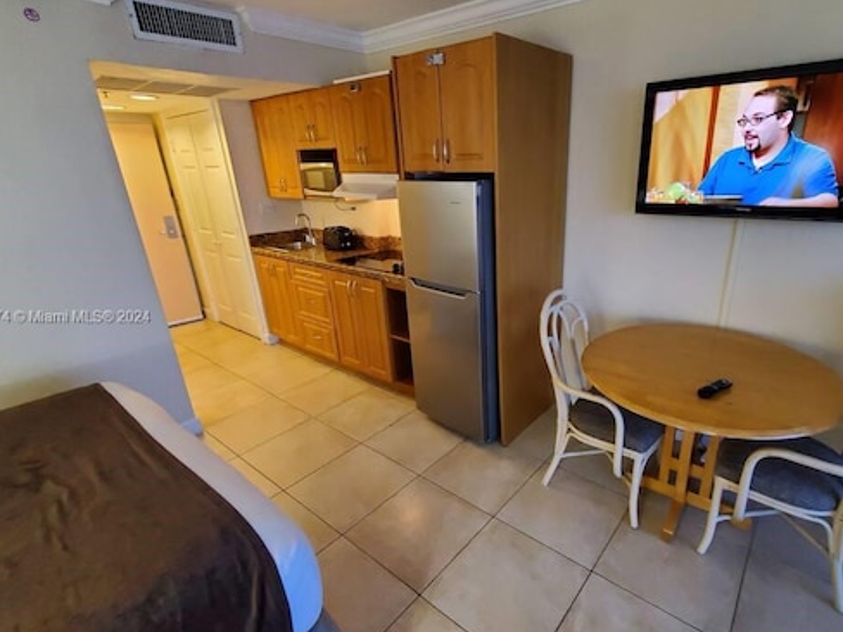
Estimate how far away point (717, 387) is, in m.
1.648
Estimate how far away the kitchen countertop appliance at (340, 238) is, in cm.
362.7
